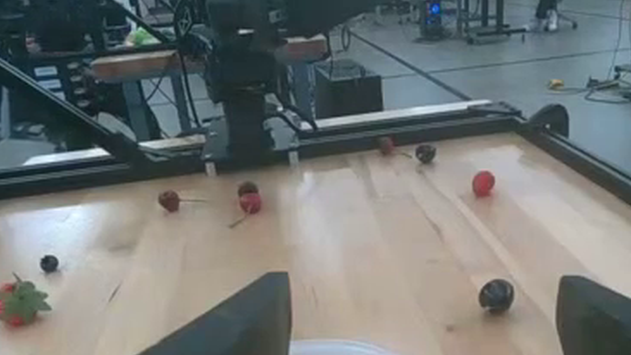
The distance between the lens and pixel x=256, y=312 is 9.1 cm.
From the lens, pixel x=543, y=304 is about 38.7 cm away.
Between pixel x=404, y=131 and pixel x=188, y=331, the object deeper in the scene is pixel x=404, y=131.
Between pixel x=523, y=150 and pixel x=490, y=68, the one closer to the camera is pixel x=523, y=150.
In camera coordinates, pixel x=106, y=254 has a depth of 55.6 cm.
